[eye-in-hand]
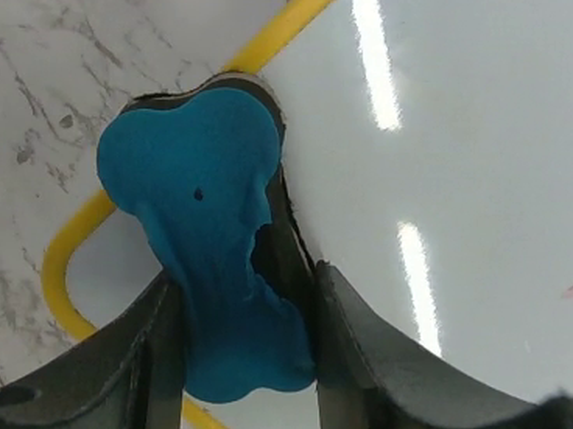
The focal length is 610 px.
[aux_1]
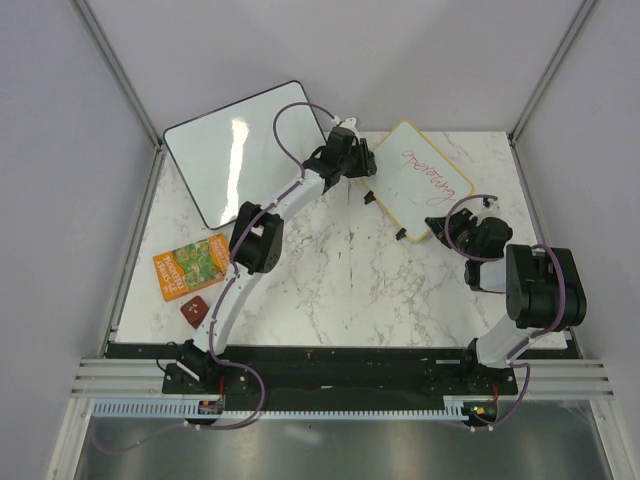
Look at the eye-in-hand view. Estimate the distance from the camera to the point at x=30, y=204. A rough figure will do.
I'd say 7 in.
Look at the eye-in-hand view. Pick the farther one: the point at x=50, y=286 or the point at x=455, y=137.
The point at x=50, y=286 is further.
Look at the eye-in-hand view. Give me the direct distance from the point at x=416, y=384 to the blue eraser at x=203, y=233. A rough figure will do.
About 2 in.
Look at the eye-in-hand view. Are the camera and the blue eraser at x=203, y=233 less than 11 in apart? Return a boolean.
true
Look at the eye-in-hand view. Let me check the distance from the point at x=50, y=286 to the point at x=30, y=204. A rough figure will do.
1 in
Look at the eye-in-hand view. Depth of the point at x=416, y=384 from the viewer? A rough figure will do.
It's roughly 3 in from the lens.
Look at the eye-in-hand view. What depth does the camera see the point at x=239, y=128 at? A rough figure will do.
About 5 in from the camera.
